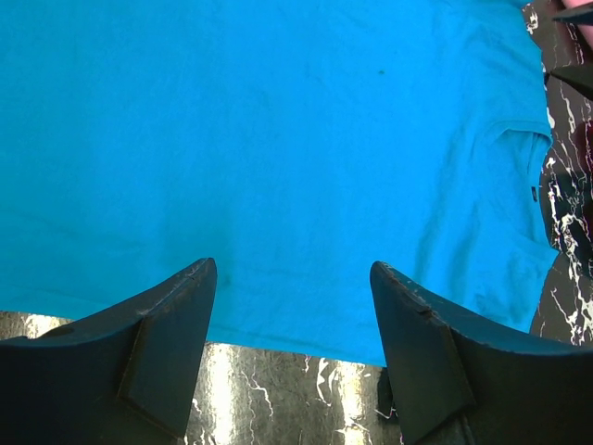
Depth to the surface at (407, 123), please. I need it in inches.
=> 14.8 in
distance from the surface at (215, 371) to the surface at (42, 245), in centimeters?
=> 14.5 cm
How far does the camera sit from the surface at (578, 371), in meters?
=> 0.045 m
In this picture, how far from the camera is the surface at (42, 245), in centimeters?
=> 23.3 cm
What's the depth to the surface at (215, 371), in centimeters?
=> 26.5 cm
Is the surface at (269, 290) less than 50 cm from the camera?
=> Yep
